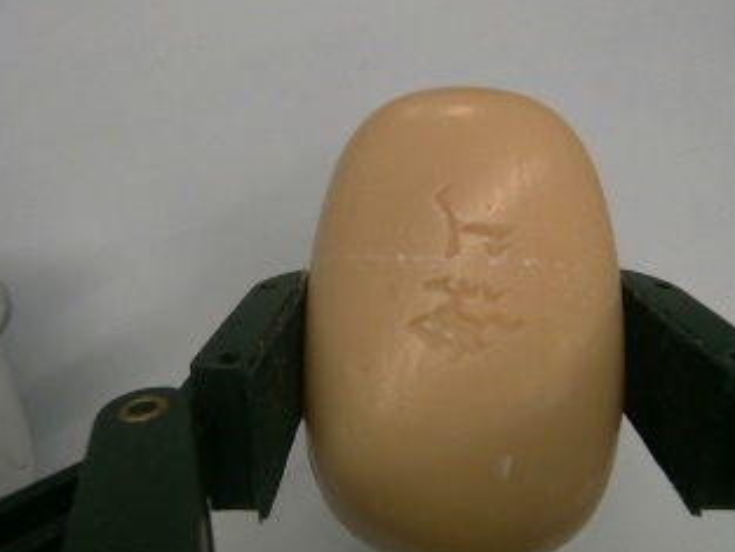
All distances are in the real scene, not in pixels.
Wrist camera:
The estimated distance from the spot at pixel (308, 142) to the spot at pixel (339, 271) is 14.9 centimetres.
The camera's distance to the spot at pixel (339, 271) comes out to 8.4 centimetres.
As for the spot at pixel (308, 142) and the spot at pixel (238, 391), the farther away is the spot at pixel (308, 142).
